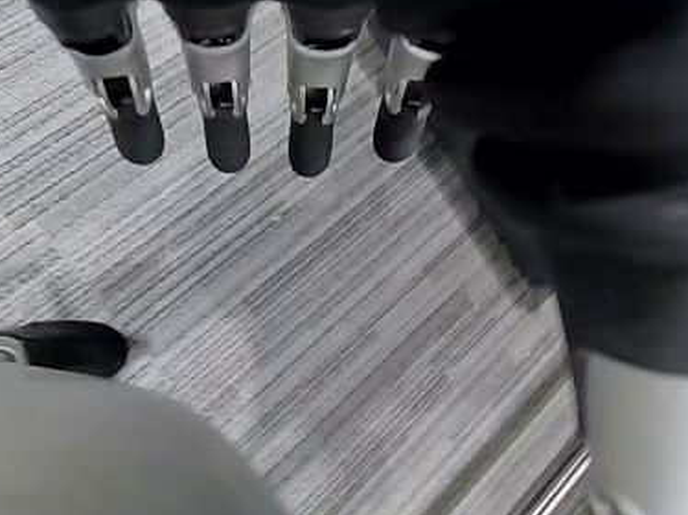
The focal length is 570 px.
### What is the depth value of point (149, 359) (cm)? Reply in plain English.
Roughly 60.3 centimetres.

### What's the range from the camera to point (50, 175) (cm)? Reply in plain English.
Somewhere near 58.2 centimetres.

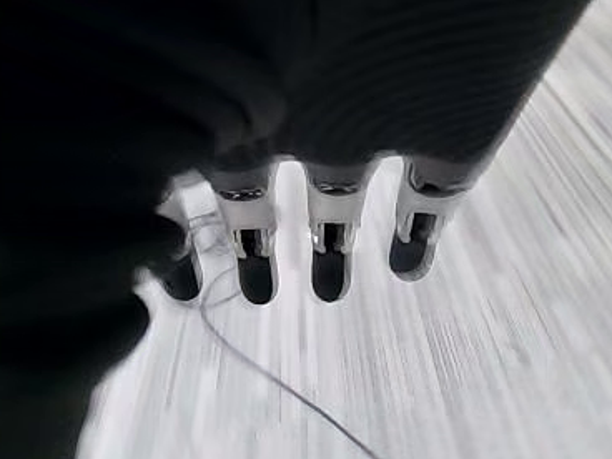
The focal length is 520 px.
### What is the depth value of point (301, 123) (cm)? Reply in plain English.
Roughly 8.7 centimetres.

### What's the range from the camera to point (182, 291) (cm)? Reply in plain English.
Somewhere near 25.3 centimetres.

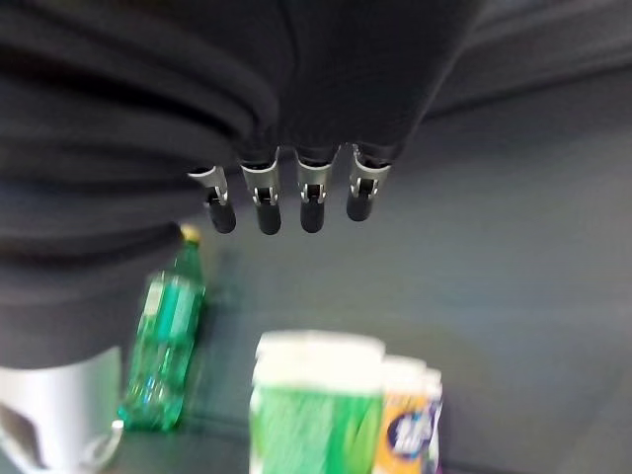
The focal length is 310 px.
### What is the depth value of point (509, 24) (cm)? Reply in plain English.
Roughly 27.9 centimetres.

### What's the range from the camera to point (339, 95) (cm)? Reply in plain English.
Somewhere near 6.7 centimetres.

